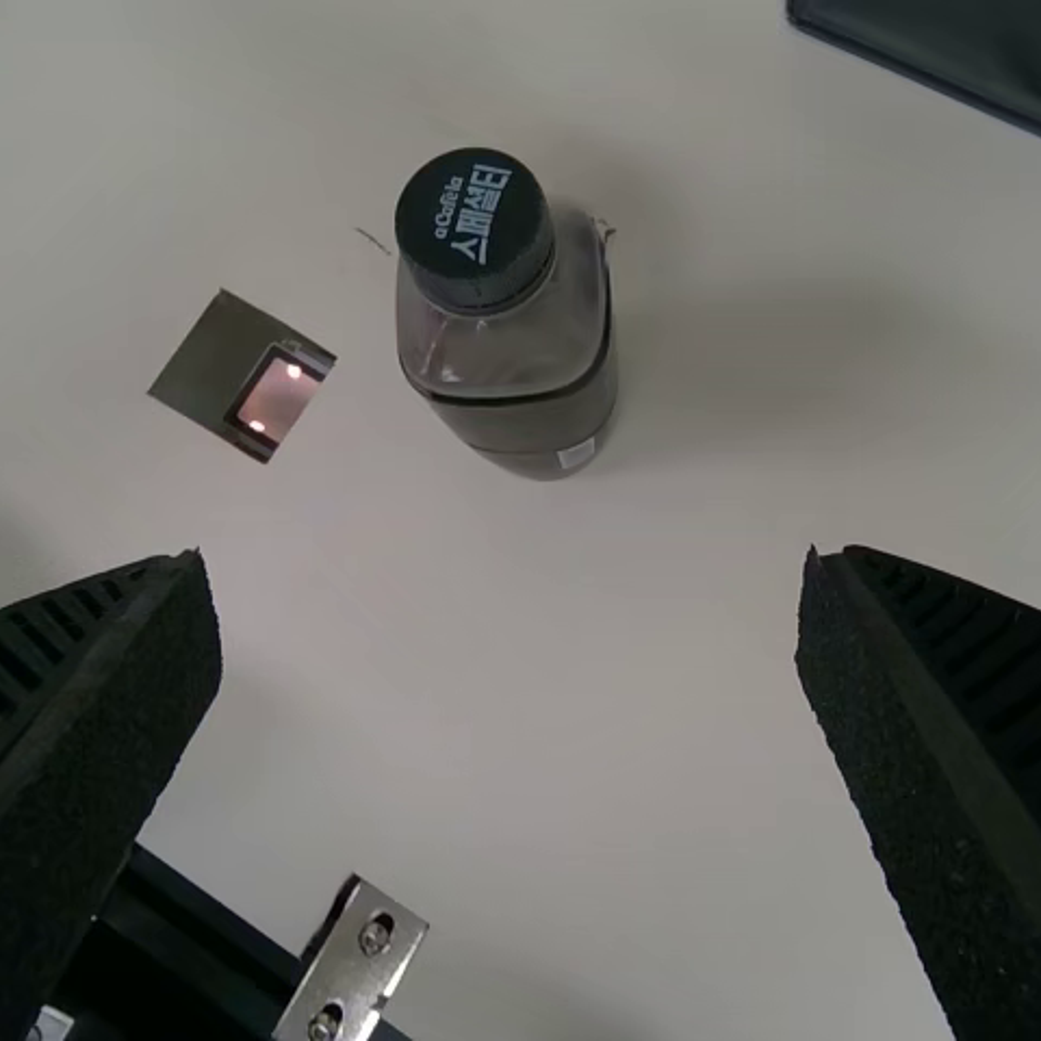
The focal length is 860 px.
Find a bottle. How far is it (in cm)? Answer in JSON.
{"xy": [504, 293], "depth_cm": 21.9}
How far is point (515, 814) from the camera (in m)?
0.336
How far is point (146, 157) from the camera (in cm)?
41.2
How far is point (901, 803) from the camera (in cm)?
8.3
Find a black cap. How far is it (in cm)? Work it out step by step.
Location: (473, 228)
Opposite edges: (455, 153), (494, 309)
Span in the image = sqrt((494 - 455)^2 + (309 - 153)^2) = 161 px
True span ≈ 4.0 cm
Depth = focal length * true span / span in the image = 860 * 4.0 / 161 = 21.4 cm
